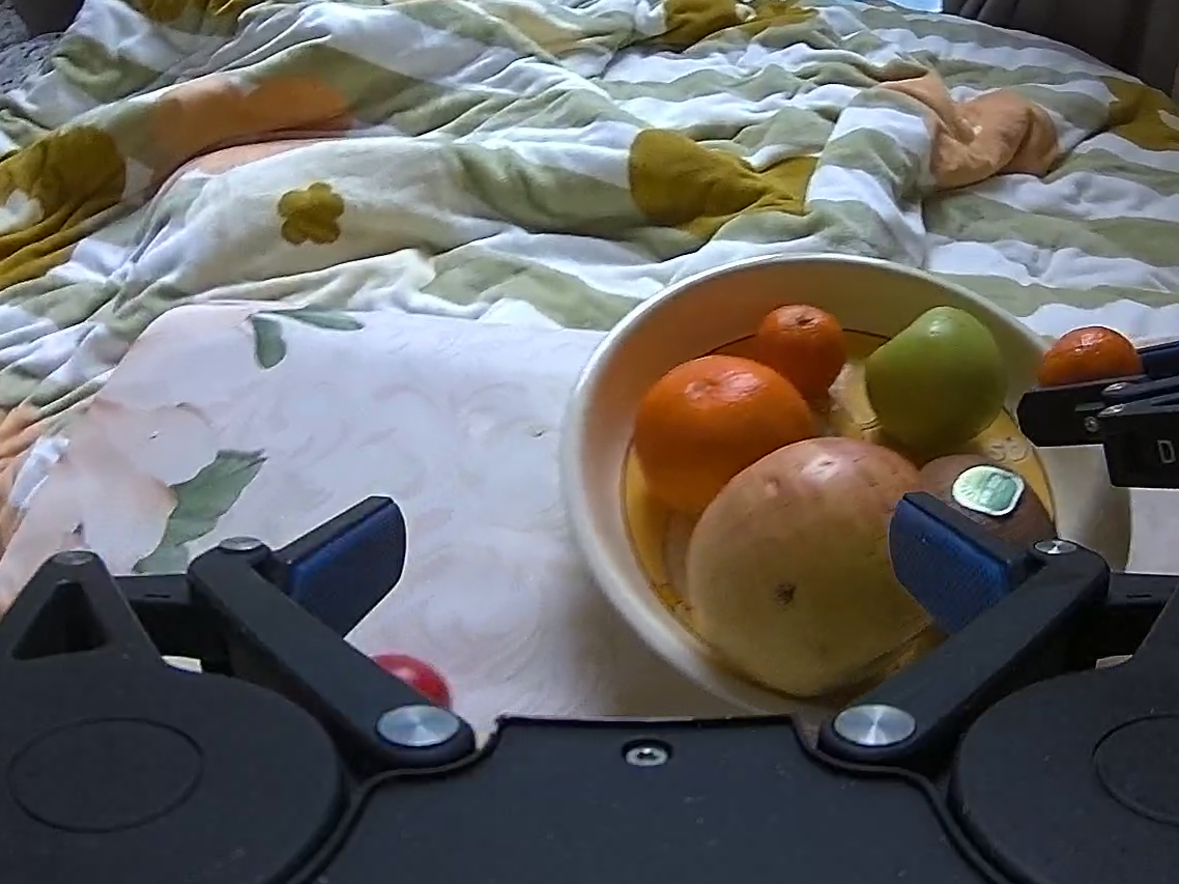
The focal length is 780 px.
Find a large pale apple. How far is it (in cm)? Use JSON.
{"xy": [802, 564], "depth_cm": 16.8}
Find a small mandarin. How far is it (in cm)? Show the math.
Location: (802, 343)
Opposite edges: (761, 321), (839, 370)
Apparent span = √((839 - 761)² + (370 - 321)²) = 92 px
True span ≈ 3.4 cm
Distance = focal length × true span / apparent span = 780 × 3.4 / 92 = 28.8 cm
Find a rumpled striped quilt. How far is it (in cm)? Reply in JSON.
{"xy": [439, 144], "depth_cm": 66.9}
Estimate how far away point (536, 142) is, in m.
0.696
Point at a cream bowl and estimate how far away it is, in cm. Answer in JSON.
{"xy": [590, 434], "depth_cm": 24.6}
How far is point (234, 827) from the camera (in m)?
0.044
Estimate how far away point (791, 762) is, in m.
0.058
